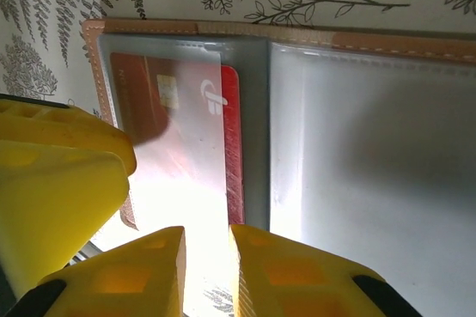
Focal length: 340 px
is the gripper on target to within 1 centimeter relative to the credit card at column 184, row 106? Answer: No.
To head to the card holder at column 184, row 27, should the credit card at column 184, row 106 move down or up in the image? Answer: Up.
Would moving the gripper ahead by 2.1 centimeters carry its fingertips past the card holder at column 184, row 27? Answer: No.
